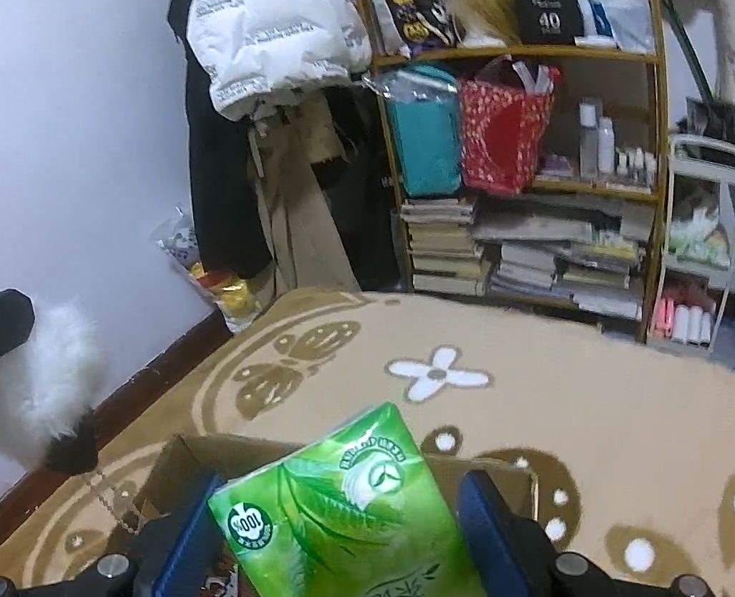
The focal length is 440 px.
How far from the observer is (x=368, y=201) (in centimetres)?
125.7

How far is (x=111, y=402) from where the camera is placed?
113.2cm

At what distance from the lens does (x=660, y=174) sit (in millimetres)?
822

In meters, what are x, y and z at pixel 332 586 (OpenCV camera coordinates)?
(-0.007, 0.065, 0.085)

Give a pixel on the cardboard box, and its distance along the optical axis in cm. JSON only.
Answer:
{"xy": [515, 482], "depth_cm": 22.9}

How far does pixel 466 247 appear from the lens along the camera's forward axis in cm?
115.2

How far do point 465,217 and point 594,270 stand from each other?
1.205 feet

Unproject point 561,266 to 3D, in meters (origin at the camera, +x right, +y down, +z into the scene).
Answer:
(0.516, -0.099, 1.106)

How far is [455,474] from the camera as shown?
0.24m

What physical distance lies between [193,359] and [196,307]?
171mm

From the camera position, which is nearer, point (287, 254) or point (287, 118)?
point (287, 118)

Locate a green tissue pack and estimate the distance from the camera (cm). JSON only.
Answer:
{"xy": [358, 561], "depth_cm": 8.8}

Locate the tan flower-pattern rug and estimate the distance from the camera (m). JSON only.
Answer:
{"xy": [667, 432], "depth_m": 0.339}

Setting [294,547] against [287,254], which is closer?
[294,547]

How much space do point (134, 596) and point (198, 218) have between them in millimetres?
1178

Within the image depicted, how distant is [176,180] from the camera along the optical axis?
1.22 m

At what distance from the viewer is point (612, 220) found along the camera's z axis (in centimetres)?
102.9

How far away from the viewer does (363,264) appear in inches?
51.68

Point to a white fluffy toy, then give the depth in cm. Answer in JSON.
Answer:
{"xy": [57, 383], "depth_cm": 11.4}

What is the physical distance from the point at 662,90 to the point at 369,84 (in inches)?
26.41

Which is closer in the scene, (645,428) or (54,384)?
(54,384)
